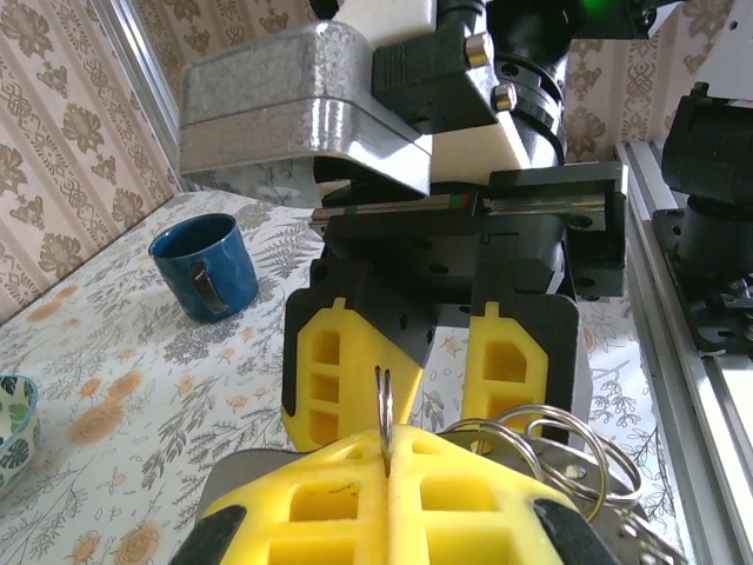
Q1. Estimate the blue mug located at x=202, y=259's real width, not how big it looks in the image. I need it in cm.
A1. approximately 8.2cm

